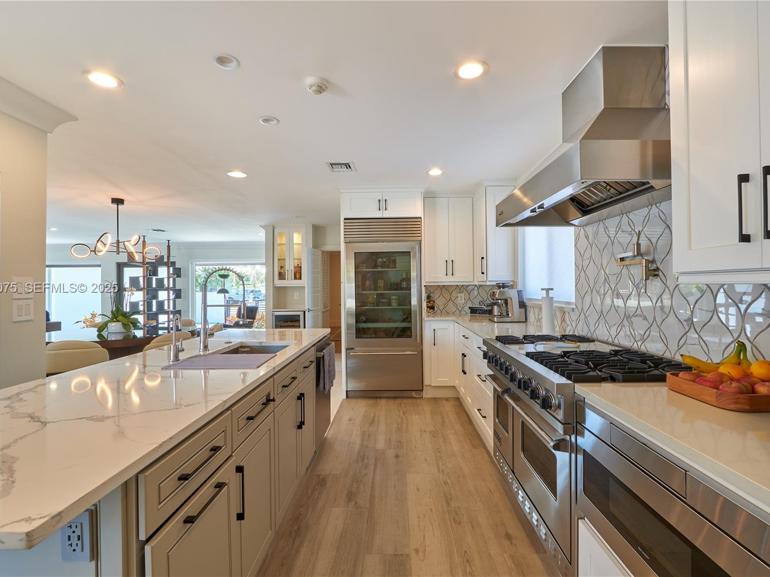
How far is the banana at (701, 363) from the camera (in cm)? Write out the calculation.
Edges: (680, 357), (718, 369)
Physical size ≈ 15.0 cm
Apparent size = √((718 − 680)² + (369 − 357)²) = 40 px
Focal length ≈ 360 px
Distance from the camera = focal length × physical size / apparent size = 360 × 15.0 / 40 = 135.0 cm
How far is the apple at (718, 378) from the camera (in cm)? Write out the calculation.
Edges: (707, 375), (731, 379)
Physical size ≈ 8.4 cm
Apparent size = √((731 − 707)² + (379 − 375)²) = 24 px
Distance from the camera = focal length × physical size / apparent size = 360 × 8.4 / 24 = 126.0 cm
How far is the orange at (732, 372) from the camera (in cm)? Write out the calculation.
Edges: (718, 368), (747, 374)
Physical size ≈ 10.7 cm
Apparent size = √((747 − 718)² + (374 − 368)²) = 30 px
Distance from the camera = focal length × physical size / apparent size = 360 × 10.7 / 30 = 128.4 cm
